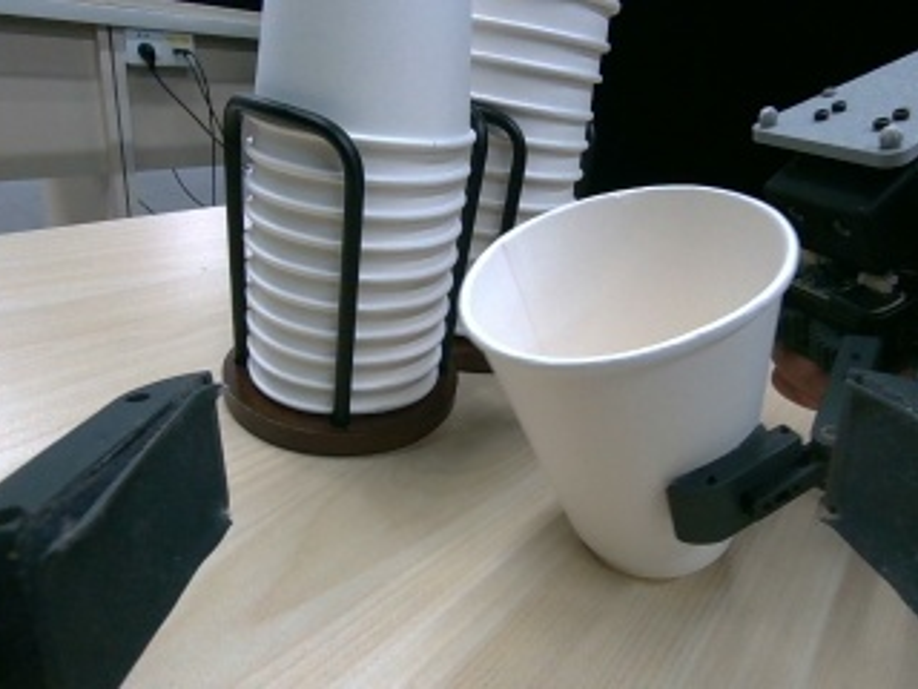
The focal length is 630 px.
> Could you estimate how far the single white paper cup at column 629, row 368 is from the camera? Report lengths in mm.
151 mm
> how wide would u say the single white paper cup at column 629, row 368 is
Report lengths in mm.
85 mm
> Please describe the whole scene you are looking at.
A light wooden table holds two stacks of white paper cups in black wire holders with dark brown bases. In front of them and to the right, a single white cup is tilted, with a small dark gripper part touching its side. Dark jaws show at the left and right edges, and behind the table are a wall outlet with cables and a dark area.
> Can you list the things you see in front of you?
I see a single white paper cup, stacks of white cups in black wire holders, a wooden tabletop, dark gripper parts, other robotic equipment, and a wall outlet with cables.
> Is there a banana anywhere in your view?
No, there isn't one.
